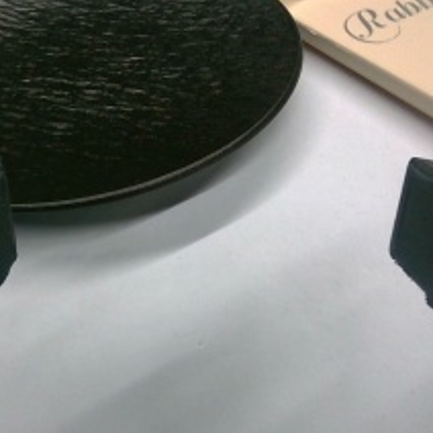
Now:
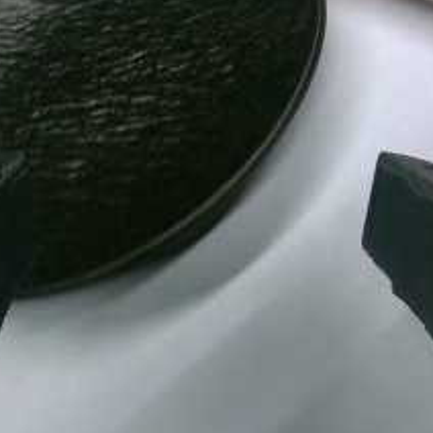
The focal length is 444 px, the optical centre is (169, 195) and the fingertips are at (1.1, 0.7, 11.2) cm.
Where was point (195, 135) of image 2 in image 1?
[182, 123]
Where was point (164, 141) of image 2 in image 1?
[152, 123]
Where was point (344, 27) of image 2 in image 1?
[311, 87]
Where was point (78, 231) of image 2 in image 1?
[61, 173]
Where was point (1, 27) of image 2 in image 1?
[5, 4]
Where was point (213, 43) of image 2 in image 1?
[204, 65]
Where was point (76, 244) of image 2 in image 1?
[59, 180]
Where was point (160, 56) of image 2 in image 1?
[155, 64]
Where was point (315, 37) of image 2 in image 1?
[293, 74]
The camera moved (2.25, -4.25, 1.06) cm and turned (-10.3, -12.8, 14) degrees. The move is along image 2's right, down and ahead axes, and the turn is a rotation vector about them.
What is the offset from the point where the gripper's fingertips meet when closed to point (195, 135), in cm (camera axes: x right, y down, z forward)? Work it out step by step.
Match in image 1: (182, 123)
Lens distortion: small
With the camera's turn undone = (182, 123) rotated by (10.3, 12.8, -14) degrees = (256, 21)
Disparity in y = 21 − 135 = -114 px
Pixels from centre = 21 − 195 = -174 px
Depth = (focal length × move down − pixels from centre × move ahead) / disparity = (444 × (-4.25) − (-174) × 1.06) / (-114) = (-1887 − (-184.44)) / (-114) = -1702.56 / (-114) = 14.9 cm
Right of the camera = (x − centre x) × depth / focal length = (195 − 169) × 14.9 / 444 = 0.9 cm
Down from the camera = (y − centre y) × depth / focal length = (135 − 195) × 14.9 / 444 = -2.0 cm
From the fingertips = (right, down, depth) − fingertips = (0.9, -2.0, 14.9) − (1.1, 0.7, 11.2) = (-0.2, -2.7, 3.7) cm
Would closing now pinch that exact spot? no
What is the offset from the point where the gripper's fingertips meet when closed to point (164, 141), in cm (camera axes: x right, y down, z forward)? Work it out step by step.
Match in image 1: (152, 123)
Lens distortion: small
With the camera's turn undone = (152, 123) rotated by (10.3, 12.8, -14) degrees = (225, 31)
Disparity in y = 31 − 141 = -110 px
Pixels from centre = 31 − 195 = -164 px
Depth = (focal length × move down − pixels from centre × move ahead) / disparity = (444 × (-4.25) − (-164) × 1.06) / (-110) = (-1887 − (-173.84)) / (-110) = -1713.16 / (-110) = 15.6 cm
Right of the camera = (x − centre x) × depth / focal length = (164 − 169) × 15.6 / 444 = -0.2 cm
Down from the camera = (y − centre y) × depth / focal length = (141 − 195) × 15.6 / 444 = -1.9 cm
From the fingertips = (right, down, depth) − fingertips = (-0.2, -1.9, 15.6) − (1.1, 0.7, 11.2) = (-1.3, -2.6, 4.4) cm
Would closing now pinch that exact spot? no
